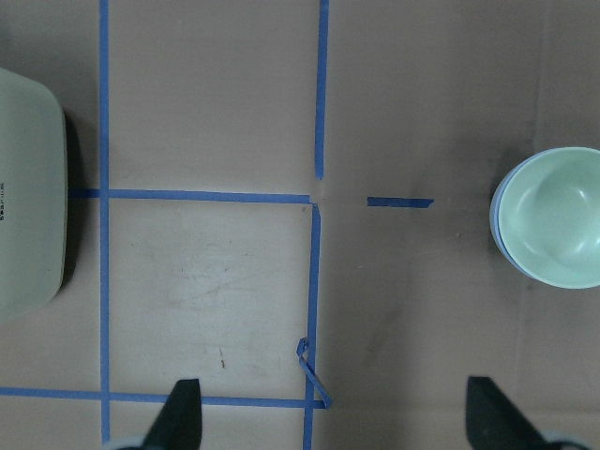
> Please estimate the fingertips' distance from the green bowl at 557,230.
1. 0.251 metres
2. 0.415 metres
2
